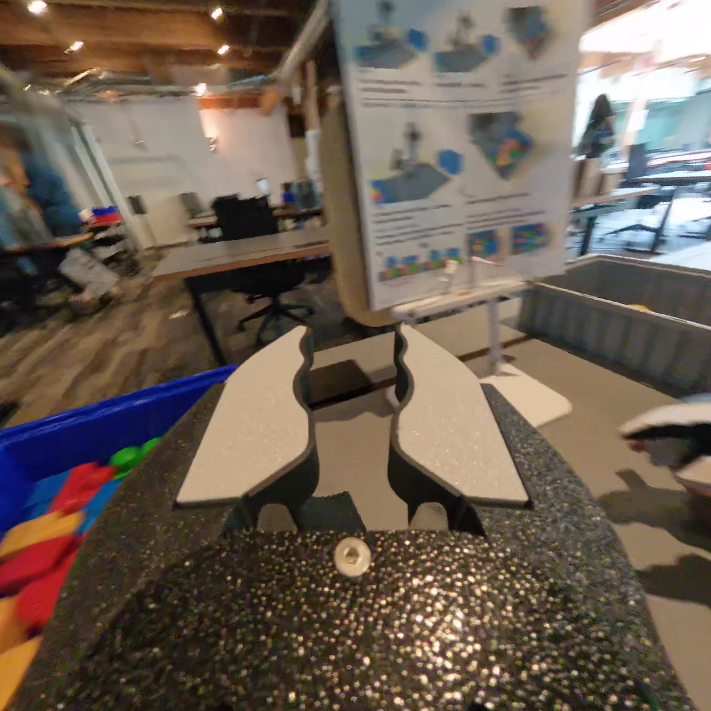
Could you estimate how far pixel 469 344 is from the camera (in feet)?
1.95

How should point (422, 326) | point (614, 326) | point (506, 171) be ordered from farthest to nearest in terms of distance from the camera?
point (422, 326) → point (614, 326) → point (506, 171)

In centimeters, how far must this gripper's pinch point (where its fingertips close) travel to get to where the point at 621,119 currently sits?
736.4

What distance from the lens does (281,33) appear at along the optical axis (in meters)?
4.50

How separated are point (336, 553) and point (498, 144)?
0.44 m

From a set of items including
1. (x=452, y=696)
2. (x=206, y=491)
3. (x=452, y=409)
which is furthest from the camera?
(x=452, y=409)

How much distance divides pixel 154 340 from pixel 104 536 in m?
3.08

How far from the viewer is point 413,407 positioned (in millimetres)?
83

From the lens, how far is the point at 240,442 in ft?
0.24

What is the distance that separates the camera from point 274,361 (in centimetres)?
10.1

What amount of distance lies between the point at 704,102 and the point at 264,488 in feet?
24.28

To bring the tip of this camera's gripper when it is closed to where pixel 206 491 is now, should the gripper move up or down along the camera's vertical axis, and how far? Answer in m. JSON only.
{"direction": "down", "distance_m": 0.040}

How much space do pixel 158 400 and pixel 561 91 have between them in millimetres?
597

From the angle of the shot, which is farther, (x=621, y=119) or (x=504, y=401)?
(x=621, y=119)

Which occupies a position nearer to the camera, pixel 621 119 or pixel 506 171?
pixel 506 171

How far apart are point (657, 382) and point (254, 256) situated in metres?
1.57

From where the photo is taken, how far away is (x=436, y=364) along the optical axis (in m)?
0.10

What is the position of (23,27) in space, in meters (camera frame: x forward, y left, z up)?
(3.642, 4.048, 3.999)

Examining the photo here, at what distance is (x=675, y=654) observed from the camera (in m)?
0.21

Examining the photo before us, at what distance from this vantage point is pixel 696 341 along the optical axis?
1.311 ft

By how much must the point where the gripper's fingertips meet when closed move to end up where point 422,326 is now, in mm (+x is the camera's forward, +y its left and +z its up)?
(537, -153, 54)

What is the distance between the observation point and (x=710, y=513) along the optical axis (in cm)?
28.7

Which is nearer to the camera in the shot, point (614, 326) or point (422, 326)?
point (614, 326)

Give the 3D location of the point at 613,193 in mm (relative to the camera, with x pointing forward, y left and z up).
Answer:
(2396, -2068, 1304)

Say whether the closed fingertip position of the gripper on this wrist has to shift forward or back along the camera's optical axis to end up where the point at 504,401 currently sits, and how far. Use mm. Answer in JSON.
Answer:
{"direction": "back", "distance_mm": 57}

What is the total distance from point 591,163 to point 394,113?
9.517ft

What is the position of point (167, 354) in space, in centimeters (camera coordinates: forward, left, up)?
(234.0, 147.1, 0.7)
